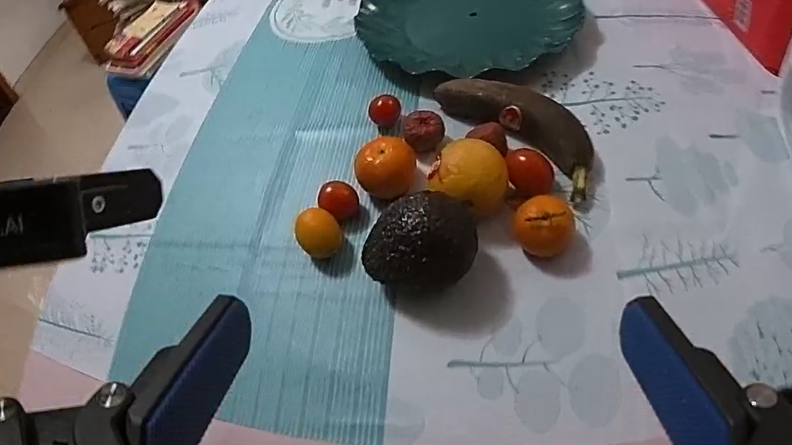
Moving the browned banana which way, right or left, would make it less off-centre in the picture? left
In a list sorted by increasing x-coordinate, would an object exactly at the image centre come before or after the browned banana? before
